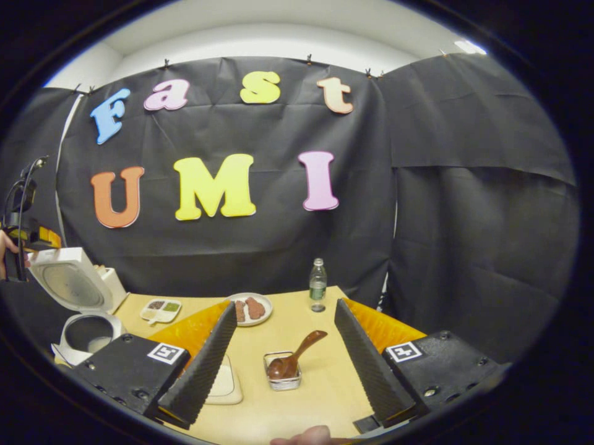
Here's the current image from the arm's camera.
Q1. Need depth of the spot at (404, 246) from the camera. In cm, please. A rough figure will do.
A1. About 96 cm

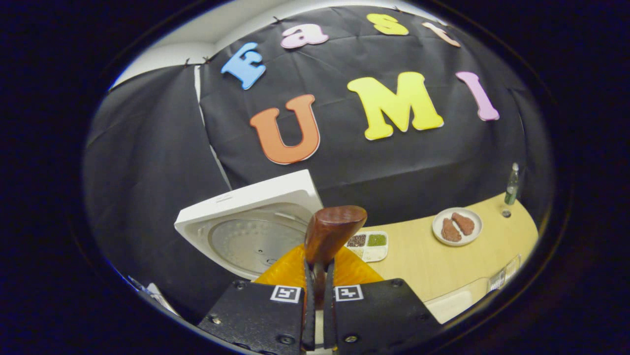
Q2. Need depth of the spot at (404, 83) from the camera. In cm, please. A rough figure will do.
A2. About 45 cm

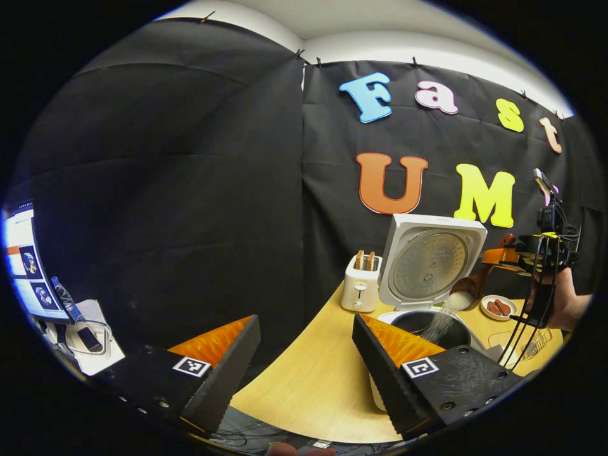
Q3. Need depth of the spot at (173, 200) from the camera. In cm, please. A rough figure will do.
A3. About 53 cm

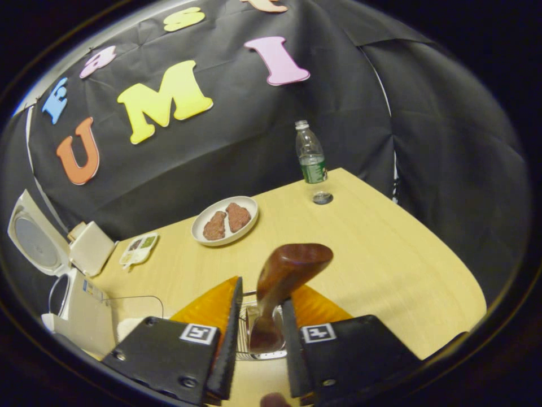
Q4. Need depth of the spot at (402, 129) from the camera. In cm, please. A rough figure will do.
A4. About 58 cm

